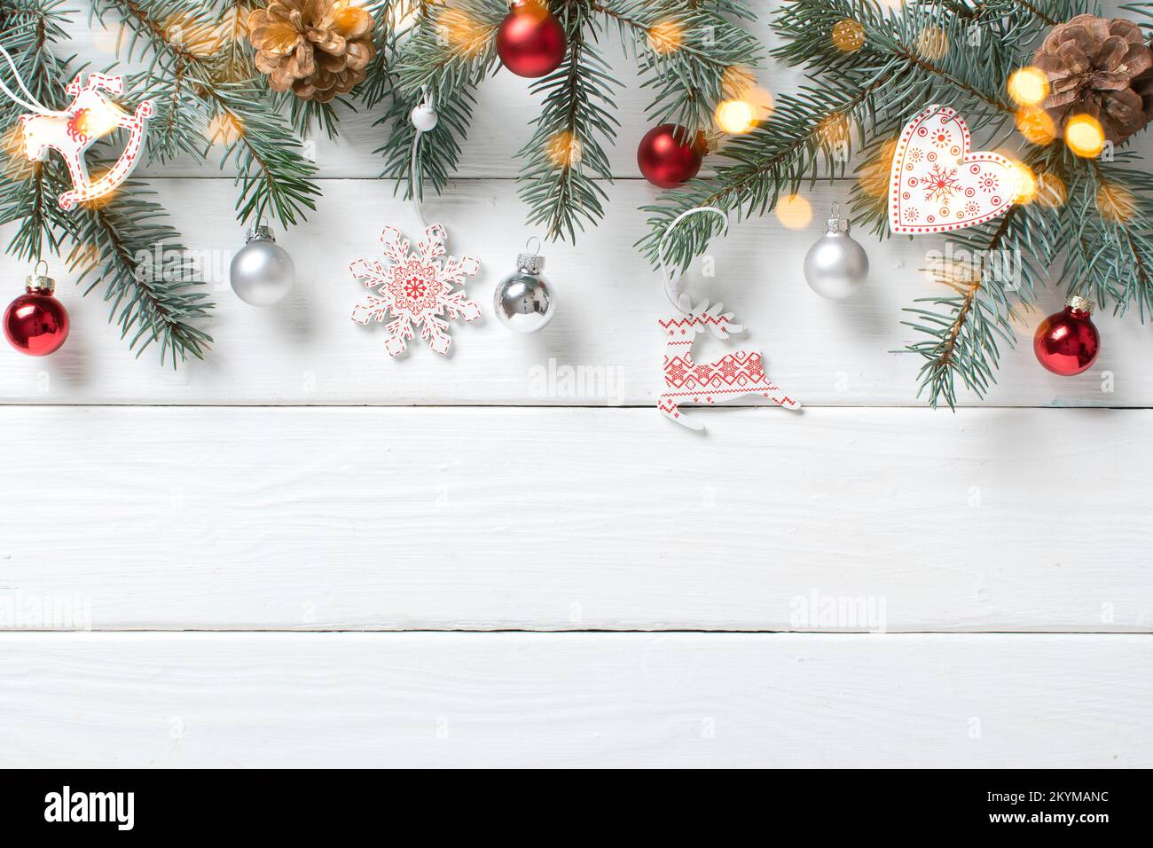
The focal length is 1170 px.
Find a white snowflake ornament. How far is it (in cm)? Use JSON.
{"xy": [416, 290], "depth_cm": 55.7}
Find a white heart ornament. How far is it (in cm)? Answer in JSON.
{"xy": [945, 176], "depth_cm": 52.3}
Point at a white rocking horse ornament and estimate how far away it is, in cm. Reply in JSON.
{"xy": [85, 134], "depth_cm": 52.1}
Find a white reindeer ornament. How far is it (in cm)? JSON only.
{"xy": [680, 349], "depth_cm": 55.7}
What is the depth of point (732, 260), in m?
0.559
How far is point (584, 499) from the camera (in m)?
0.564
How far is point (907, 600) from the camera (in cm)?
56.1
